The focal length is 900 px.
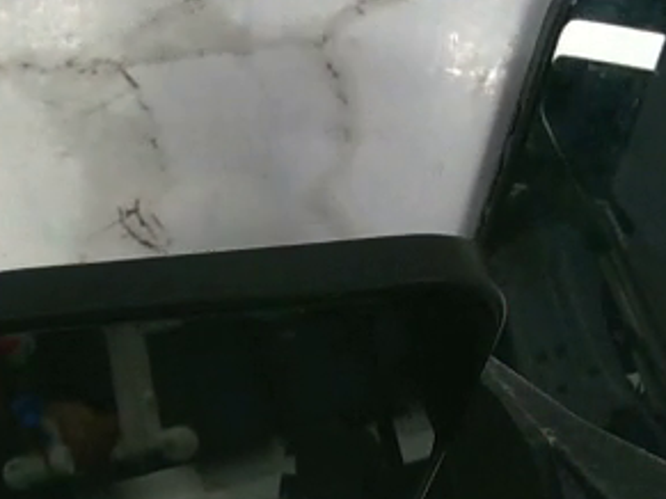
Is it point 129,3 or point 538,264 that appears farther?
point 538,264

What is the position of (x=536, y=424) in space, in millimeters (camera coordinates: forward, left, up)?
(107, -24, -20)

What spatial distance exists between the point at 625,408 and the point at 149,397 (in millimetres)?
147

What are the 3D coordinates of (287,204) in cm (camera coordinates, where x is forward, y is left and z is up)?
(20.1, 1.1, 1.0)

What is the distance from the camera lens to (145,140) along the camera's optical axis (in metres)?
0.192

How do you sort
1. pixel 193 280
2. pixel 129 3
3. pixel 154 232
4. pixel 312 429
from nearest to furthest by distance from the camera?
1. pixel 193 280
2. pixel 312 429
3. pixel 129 3
4. pixel 154 232

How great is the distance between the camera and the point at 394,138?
19.4 cm

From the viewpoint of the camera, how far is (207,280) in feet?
0.338

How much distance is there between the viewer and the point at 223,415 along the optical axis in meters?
0.119

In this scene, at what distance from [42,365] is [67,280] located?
1.2 cm

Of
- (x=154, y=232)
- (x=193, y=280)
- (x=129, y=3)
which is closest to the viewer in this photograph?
(x=193, y=280)

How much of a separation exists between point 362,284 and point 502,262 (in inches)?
4.12

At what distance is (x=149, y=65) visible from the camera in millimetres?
183

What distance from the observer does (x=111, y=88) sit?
18.5 centimetres

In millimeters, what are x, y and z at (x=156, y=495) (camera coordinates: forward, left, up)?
(133, 27, -37)

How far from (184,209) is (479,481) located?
3.95 inches

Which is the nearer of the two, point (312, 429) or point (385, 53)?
point (312, 429)

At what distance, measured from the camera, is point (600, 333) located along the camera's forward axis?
213 mm

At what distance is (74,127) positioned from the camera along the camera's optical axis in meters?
0.189

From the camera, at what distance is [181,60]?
183 millimetres

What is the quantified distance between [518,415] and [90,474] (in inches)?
2.35

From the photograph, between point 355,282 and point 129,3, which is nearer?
point 355,282
